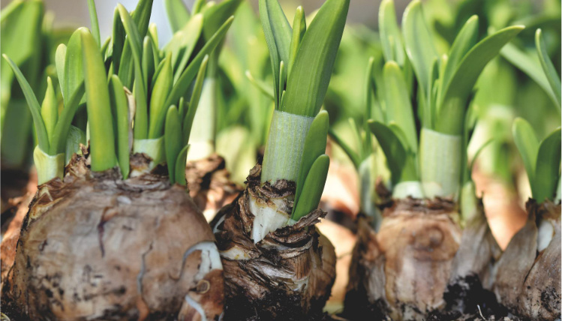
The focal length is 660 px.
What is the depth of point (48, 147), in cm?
20.4
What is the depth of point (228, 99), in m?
0.306
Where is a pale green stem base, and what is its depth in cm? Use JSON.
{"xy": [204, 123], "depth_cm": 26.3}
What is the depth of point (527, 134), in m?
0.231
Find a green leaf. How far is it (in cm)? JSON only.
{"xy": [97, 106], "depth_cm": 19.2}
